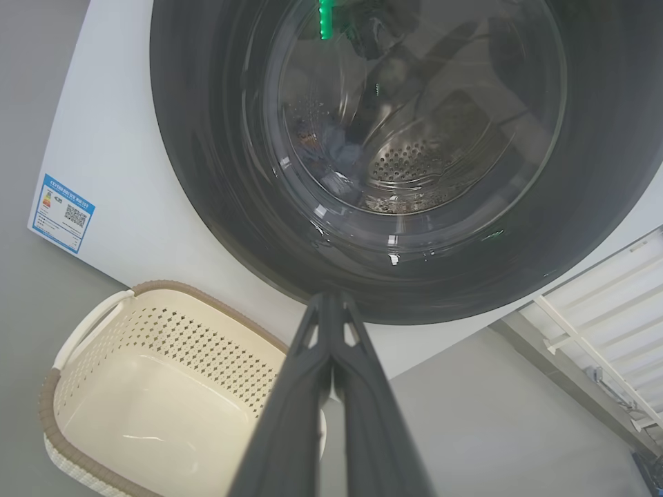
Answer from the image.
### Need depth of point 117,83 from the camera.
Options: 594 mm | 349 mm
349 mm

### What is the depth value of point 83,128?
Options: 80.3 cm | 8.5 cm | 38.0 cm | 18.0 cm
38.0 cm

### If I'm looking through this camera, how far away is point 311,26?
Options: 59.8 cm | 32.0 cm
32.0 cm

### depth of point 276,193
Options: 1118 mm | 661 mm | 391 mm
391 mm

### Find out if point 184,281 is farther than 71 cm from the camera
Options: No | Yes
No

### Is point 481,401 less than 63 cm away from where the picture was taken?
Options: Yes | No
No

